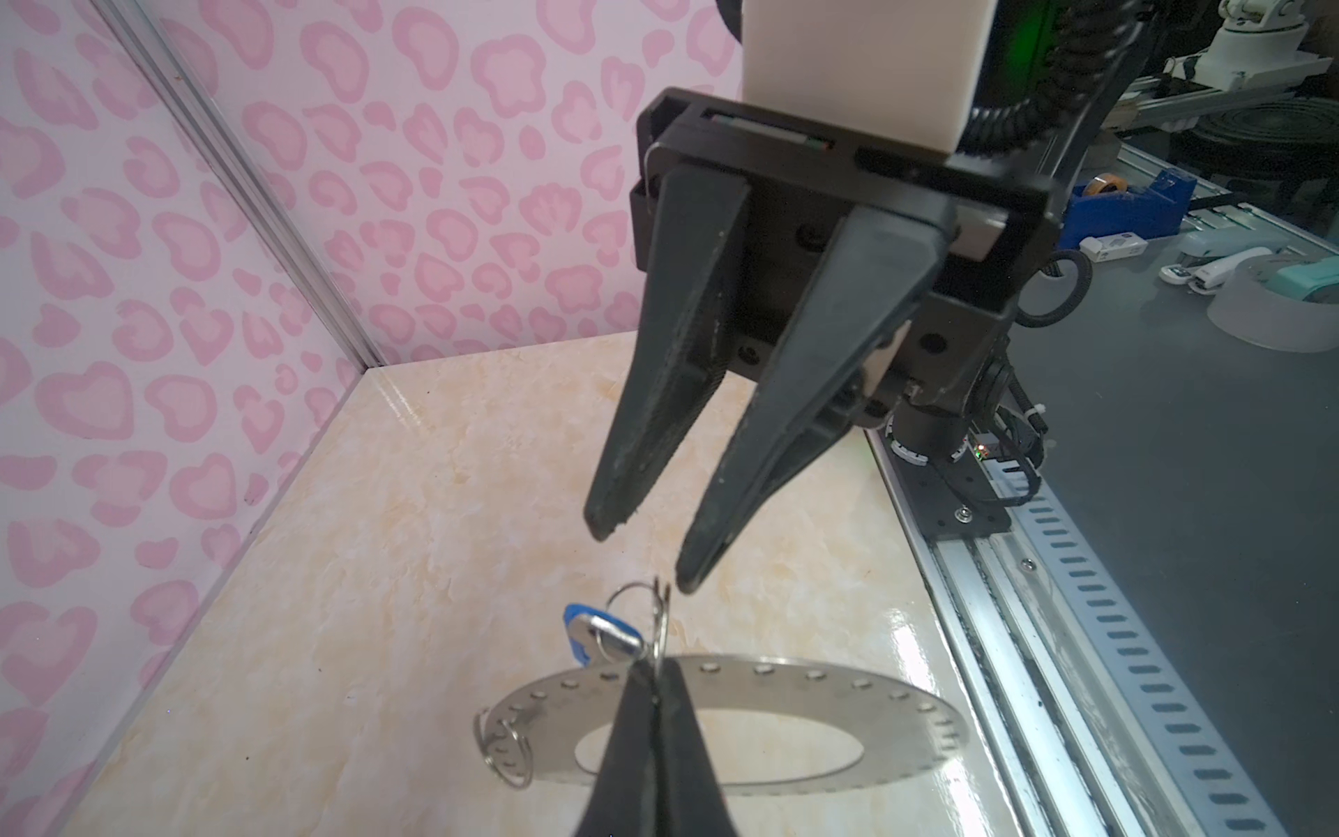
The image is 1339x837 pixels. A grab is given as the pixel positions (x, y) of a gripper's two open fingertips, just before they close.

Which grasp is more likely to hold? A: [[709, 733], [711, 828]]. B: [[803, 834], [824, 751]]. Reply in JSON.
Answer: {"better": "B", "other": "misses"}

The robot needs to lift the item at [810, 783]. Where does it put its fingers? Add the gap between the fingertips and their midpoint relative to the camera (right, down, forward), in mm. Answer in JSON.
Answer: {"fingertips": [[788, 737], [797, 836]], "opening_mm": 50, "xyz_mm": [94, 225, 308]}

